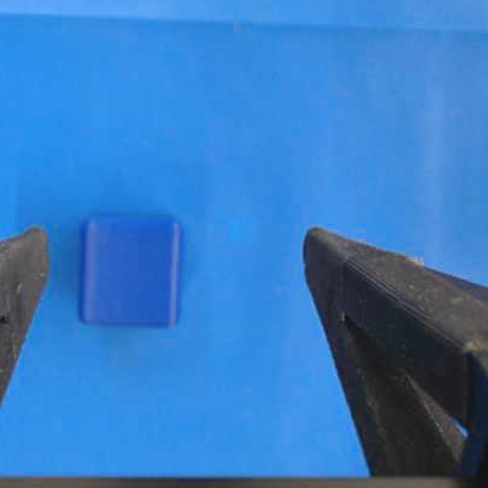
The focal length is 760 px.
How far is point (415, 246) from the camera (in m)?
0.328
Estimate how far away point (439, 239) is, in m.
0.328
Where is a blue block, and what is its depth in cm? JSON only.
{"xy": [130, 270], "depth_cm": 28.9}
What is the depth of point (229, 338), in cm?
32.9
